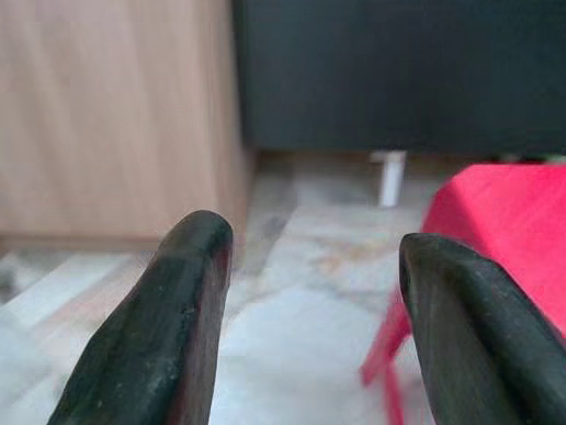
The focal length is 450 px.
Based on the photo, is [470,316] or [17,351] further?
[17,351]

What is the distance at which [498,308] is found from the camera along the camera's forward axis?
0.066 metres

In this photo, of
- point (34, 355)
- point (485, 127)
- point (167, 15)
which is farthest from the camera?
point (485, 127)

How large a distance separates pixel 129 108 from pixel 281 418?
58.3cm

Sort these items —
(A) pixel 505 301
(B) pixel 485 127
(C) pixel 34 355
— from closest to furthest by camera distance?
(A) pixel 505 301, (C) pixel 34 355, (B) pixel 485 127

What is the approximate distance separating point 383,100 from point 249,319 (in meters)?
0.518

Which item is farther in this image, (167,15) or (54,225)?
(54,225)

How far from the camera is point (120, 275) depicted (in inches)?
38.62

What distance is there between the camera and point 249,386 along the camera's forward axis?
2.523ft

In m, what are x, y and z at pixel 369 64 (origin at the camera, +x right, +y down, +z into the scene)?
(0.169, -0.291, 0.874)

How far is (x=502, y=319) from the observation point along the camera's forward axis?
0.211ft

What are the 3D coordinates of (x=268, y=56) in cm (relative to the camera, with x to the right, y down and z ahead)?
(-2.9, -30.6, 87.4)

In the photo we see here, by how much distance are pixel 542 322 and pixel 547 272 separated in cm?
35.0

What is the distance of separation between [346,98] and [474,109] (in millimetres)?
266

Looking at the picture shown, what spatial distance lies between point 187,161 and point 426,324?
0.784 meters

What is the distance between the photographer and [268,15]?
836mm

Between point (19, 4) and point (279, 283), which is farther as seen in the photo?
point (279, 283)

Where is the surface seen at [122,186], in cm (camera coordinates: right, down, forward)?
(-31.6, -5.2, 87.4)

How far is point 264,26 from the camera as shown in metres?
0.846

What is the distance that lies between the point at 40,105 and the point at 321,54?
1.728 ft

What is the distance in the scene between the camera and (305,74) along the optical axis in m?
0.889

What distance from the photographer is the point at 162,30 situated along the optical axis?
690 mm

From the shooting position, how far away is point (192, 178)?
85.4 cm
